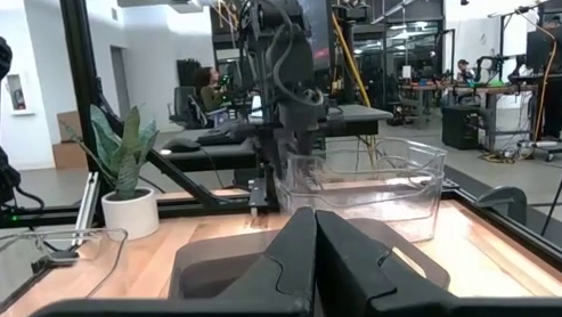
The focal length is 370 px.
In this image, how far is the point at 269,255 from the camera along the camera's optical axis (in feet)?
0.243

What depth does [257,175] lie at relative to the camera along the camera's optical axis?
1117 millimetres

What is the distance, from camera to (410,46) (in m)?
5.448

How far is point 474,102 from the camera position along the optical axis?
4.578 meters

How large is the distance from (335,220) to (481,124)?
4.898 metres

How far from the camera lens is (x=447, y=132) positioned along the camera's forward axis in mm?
4692

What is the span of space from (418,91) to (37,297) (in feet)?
18.205

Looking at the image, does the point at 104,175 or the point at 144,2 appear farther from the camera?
the point at 144,2

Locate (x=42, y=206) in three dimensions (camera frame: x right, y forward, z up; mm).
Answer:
(-535, 827, -109)

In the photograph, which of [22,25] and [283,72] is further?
[22,25]

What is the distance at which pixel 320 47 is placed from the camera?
113.8cm

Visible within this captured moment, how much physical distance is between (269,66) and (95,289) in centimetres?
39.0

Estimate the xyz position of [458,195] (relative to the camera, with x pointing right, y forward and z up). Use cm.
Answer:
(36.3, 75.1, -7.6)

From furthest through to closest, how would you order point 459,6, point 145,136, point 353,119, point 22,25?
point 459,6 → point 22,25 → point 353,119 → point 145,136

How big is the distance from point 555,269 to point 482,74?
518.2 cm

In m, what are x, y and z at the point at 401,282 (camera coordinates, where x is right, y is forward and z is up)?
(0.021, 0.063, -0.021)

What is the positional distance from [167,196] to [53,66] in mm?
5247

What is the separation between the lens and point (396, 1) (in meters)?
5.462

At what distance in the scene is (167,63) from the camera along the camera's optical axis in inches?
211.50

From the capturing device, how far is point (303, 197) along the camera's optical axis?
1.809 ft

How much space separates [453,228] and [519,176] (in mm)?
3361

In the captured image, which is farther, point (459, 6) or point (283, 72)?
point (459, 6)

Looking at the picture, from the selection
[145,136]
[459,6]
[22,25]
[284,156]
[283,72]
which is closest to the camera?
[283,72]
